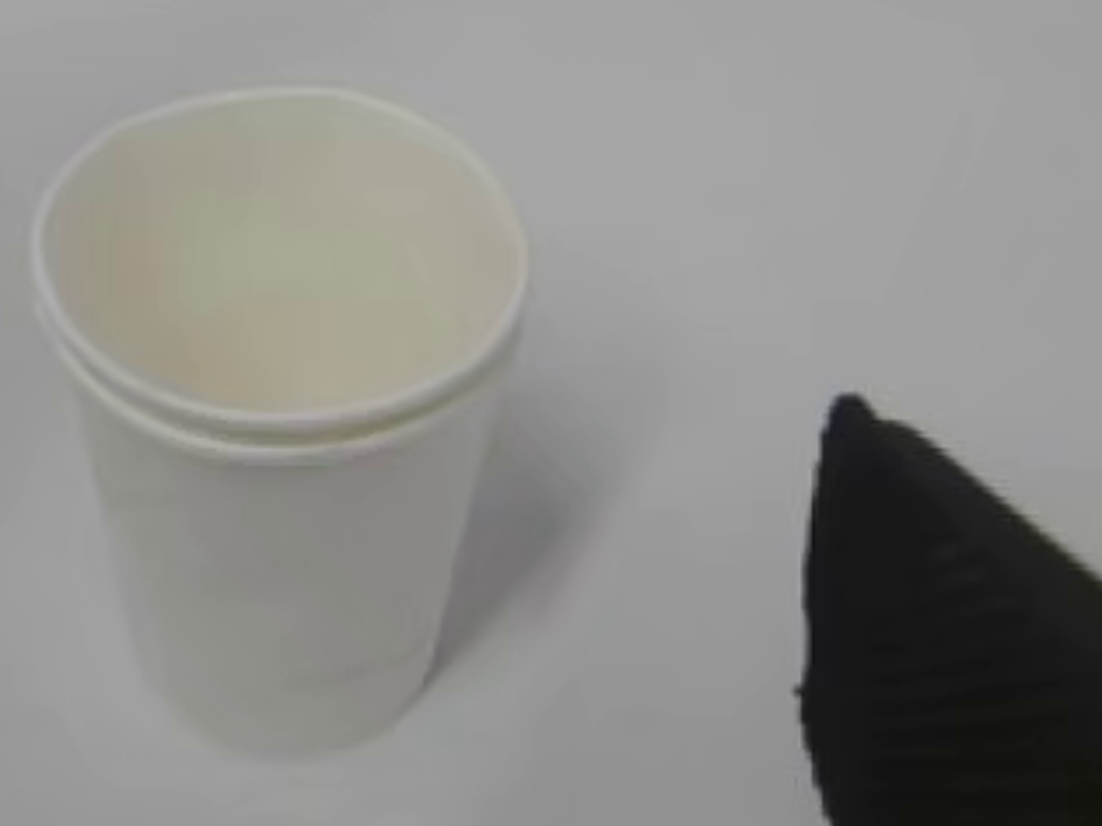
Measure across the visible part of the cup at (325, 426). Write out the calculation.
Physical size ~ 10.9 cm
Endpoints: (230, 95), (405, 701)
Size in the image = sqrt((405 - 230)**2 + (701 - 95)**2) = 631 px
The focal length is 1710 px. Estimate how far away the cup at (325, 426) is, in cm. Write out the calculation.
Depth = focal length * physical size / size in the image = 1710 * 10.9 / 631 = 29.5 cm
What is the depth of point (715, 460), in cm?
35.9
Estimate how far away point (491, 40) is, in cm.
48.4
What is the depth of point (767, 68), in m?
0.483
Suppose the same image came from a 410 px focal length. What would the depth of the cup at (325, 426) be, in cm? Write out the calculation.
Depth = focal length * physical size / size in the image = 410 * 10.9 / 631 = 7.1 cm
